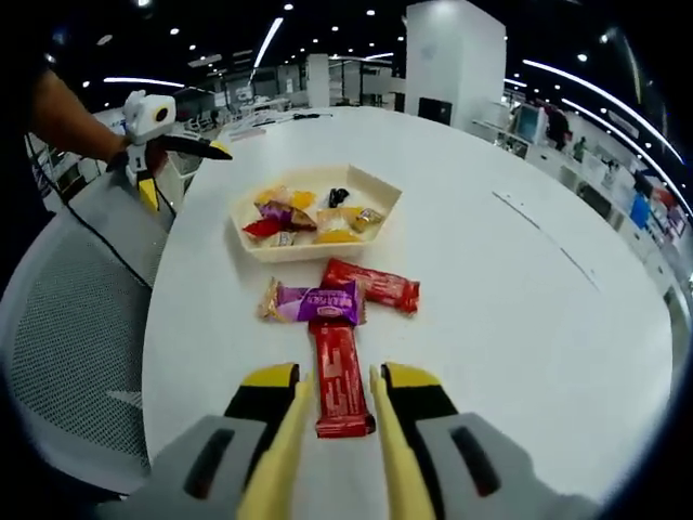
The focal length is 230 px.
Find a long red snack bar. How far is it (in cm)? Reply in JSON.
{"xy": [388, 289], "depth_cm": 18.7}
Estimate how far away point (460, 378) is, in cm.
14.0
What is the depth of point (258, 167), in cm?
45.2
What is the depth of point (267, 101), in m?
4.209
